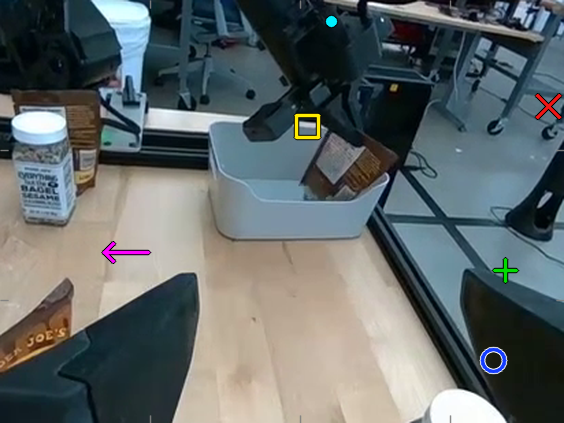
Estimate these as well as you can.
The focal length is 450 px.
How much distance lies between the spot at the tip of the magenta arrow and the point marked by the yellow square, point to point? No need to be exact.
I'd say 29 centimeters.
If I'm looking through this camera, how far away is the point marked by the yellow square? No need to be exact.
Its depth is about 57 centimeters.
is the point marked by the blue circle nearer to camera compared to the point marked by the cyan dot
Yes
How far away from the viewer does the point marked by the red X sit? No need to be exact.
Roughly 386 centimeters.
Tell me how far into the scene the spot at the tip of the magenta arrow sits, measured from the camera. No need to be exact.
It's roughly 43 centimeters from the lens.
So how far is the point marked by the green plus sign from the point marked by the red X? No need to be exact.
Looks like 257 centimeters.
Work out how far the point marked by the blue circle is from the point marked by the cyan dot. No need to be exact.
That's roughly 35 centimeters.
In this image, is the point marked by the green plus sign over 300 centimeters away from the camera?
No
